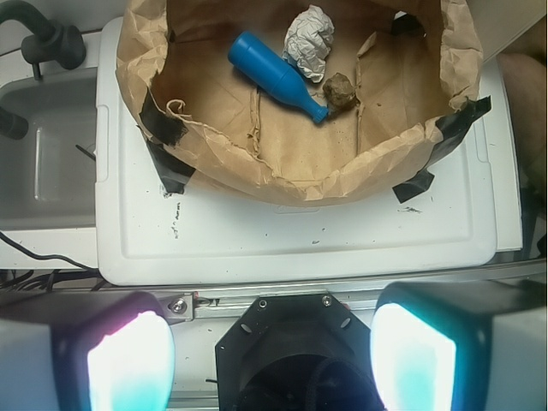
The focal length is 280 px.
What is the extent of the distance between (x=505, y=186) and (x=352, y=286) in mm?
202

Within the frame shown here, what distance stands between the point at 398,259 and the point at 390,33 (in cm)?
23.1

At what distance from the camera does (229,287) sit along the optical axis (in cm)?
29.5

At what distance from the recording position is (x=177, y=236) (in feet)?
0.98

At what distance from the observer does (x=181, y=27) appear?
11.04 inches

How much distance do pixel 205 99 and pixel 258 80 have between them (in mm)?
62

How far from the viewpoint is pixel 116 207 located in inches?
11.86

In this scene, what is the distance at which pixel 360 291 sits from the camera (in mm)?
289

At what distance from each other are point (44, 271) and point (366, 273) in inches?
14.44

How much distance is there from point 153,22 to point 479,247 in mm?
359

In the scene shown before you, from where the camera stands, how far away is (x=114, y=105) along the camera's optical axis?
1.011 feet

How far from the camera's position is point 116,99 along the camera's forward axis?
0.31 meters

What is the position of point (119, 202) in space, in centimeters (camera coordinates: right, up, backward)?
(-15.3, 0.8, -30.2)

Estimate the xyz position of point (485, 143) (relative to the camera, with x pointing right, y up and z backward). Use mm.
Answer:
(242, 71, -286)

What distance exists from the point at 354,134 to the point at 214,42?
18.1 centimetres

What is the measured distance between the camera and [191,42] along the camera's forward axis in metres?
0.30

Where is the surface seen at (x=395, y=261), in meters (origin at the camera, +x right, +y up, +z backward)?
(0.137, -0.053, -0.284)

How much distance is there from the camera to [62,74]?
0.33 metres
